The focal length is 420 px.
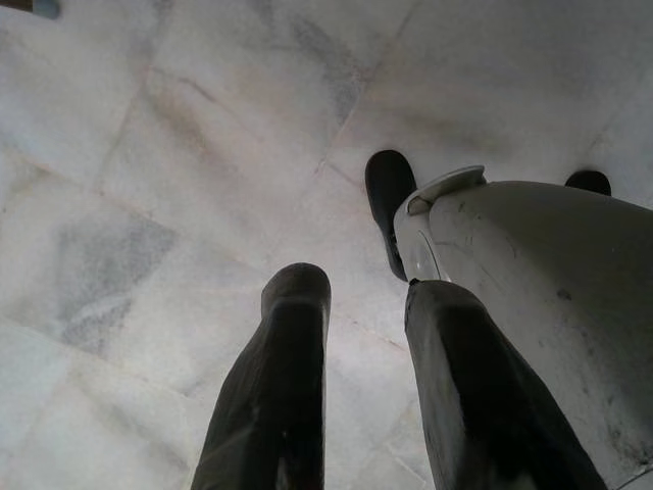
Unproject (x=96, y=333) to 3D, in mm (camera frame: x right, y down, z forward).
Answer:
(-385, 147, 678)

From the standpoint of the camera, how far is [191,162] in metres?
0.617

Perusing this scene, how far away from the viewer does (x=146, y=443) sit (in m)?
0.715

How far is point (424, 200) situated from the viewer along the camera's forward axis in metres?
0.298

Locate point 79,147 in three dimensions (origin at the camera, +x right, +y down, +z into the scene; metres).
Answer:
(-0.379, -0.145, 0.619)

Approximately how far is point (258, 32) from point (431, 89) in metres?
0.254

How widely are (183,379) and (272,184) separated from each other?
36.0 cm

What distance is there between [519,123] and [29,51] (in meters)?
0.711

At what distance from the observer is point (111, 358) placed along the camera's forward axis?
68.6 centimetres

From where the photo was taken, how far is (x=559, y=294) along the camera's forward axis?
0.114 m

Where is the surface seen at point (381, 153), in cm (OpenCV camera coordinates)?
(7.3, -13.0, 59.8)

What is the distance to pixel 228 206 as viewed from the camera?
2.058 feet

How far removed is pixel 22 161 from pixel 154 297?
0.284 meters

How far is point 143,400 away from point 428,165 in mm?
604

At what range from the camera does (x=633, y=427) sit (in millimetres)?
90

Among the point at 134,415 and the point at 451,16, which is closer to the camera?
the point at 451,16

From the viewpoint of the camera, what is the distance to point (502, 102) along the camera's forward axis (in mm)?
579

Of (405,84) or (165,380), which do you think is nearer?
(405,84)

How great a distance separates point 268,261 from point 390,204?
0.673 ft

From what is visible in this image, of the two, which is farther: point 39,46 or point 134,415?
point 134,415

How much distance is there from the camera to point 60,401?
705 mm
